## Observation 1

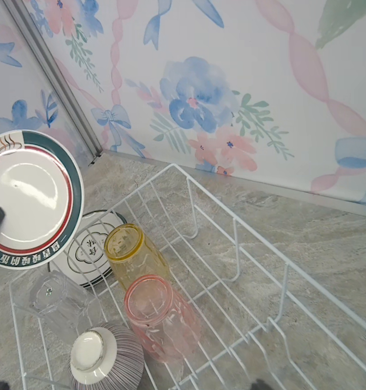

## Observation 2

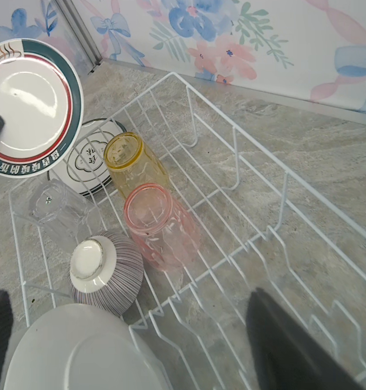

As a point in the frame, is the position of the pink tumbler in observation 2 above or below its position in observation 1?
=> Above.
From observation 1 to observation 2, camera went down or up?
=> Down.
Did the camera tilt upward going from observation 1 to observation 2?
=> No.
